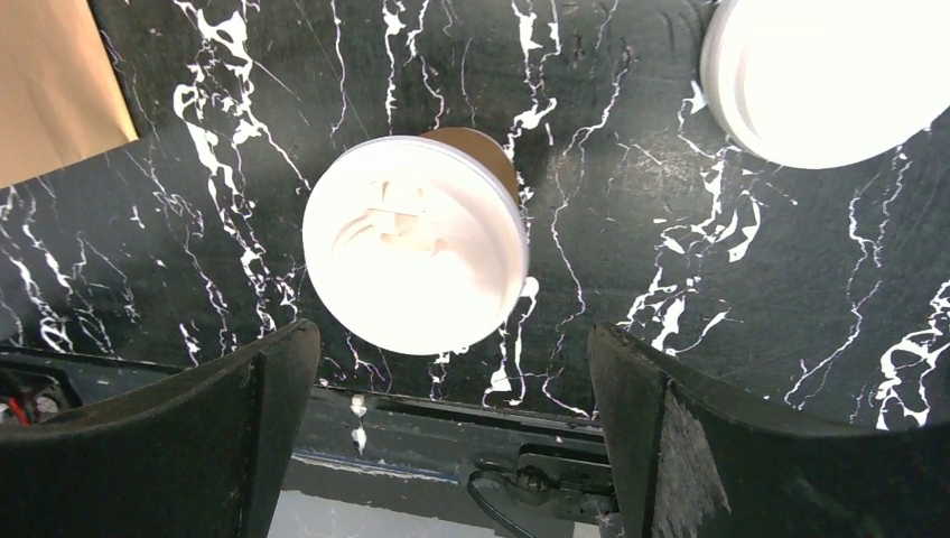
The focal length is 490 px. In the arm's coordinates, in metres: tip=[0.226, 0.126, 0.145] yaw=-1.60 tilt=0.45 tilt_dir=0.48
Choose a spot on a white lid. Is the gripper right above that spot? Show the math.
White lid: at (413, 229)
Spot straight below the gripper: (473, 282)
Error right in the picture ≈ -0.021 m
Error up in the picture ≈ 0.019 m
Picture right, in the arm's axes = (cos(yaw), sin(yaw)) = (cos(-1.60), sin(-1.60)) = (-0.029, -1.000)
Picture up, in the arm's axes = (-sin(yaw), cos(yaw)) = (1.000, -0.029)
Move = error right × picture right + error up × picture up = -0.021 × (-0.029, -1.000) + 0.019 × (1.000, -0.029) = (0.020, 0.020) m
Target = tip + move = (0.226, 0.126) + (0.020, 0.020) = (0.246, 0.146) m
Length of the move = √(0.020² + 0.020²) = 0.028 m
Lined up (within 0.02 m)? 0.028 ≥ 0.02, so no
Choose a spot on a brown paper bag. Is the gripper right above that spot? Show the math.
Brown paper bag: at (64, 112)
Spot straight below the gripper: (473, 282)
Error right in the picture ≈ -0.230 m
Error up in the picture ≈ 0.042 m
Picture right, in the arm's axes = (cos(yaw), sin(yaw)) = (cos(-1.60), sin(-1.60)) = (-0.029, -1.000)
Picture up, in the arm's axes = (-sin(yaw), cos(yaw)) = (1.000, -0.029)
Move = error right × picture right + error up × picture up = -0.230 × (-0.029, -1.000) + 0.042 × (1.000, -0.029) = (0.049, 0.229) m
Target = tip + move = (0.226, 0.126) + (0.049, 0.229) = (0.275, 0.355) m
Length of the move = √(0.049² + 0.229²) = 0.234 m
Lined up (within 0.02 m)? 0.234 ≥ 0.02, so no
